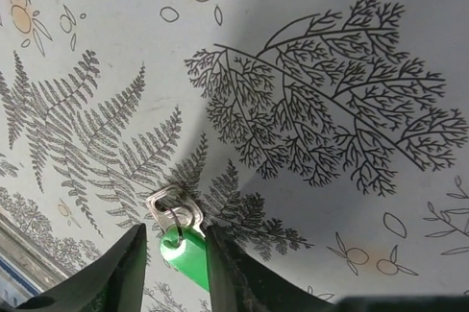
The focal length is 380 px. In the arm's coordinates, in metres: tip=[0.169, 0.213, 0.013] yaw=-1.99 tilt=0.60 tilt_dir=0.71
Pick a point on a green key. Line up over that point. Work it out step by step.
Green key: pixel (183, 244)
Where the gripper would land: (182, 224)
Gap right in the picture: about 0.001 m
Gap up in the picture: about -0.009 m
Picture right, in the arm's axes = (cos(yaw), sin(yaw)) = (cos(-1.99), sin(-1.99)) = (-0.407, -0.913)
Picture up, in the arm's axes = (-sin(yaw), cos(yaw)) = (0.913, -0.407)
Move = gap right * picture right + gap up * picture up = 0.001 * (-0.407, -0.913) + (-0.009) * (0.913, -0.407) = (-0.009, 0.003) m
New position = tip + move = (0.169, 0.213) + (-0.009, 0.003) = (0.160, 0.216) m
Distance to move = sqrt((-0.009)^2 + 0.003^2) = 0.009 m
Lined up before moving (within 0.02 m)? 0.009 < 0.02, so yes
